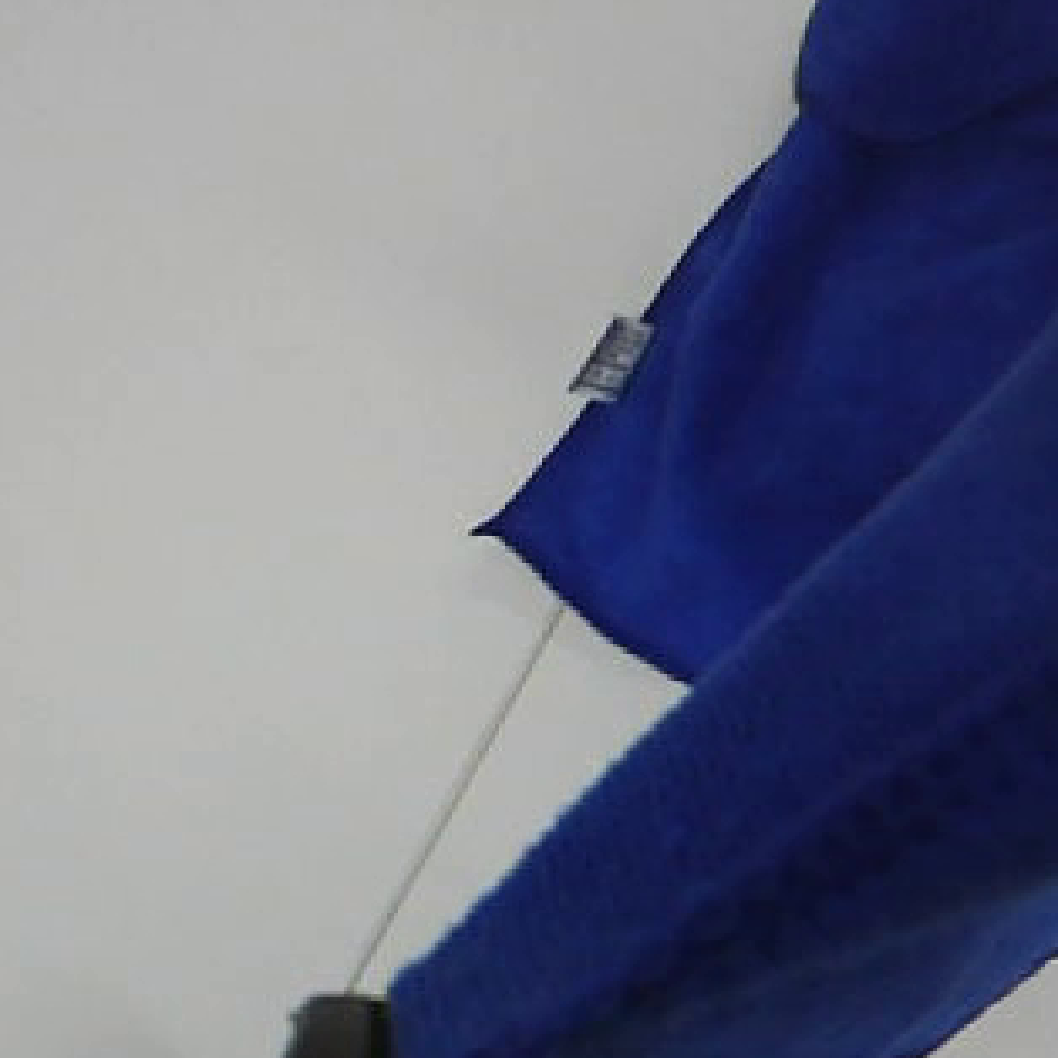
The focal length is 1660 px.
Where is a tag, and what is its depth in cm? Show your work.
Position in the image: (611, 365)
Edge pixels: (590, 398), (639, 322)
Apparent size = sqrt((639 - 590)**2 + (398 - 322)**2) = 90 px
Real size ~ 2.8 cm
Depth = focal length * real size / apparent size = 1660 * 2.8 / 90 = 51.6 cm
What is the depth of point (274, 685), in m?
0.593
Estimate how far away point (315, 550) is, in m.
0.588
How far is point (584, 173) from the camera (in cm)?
53.8
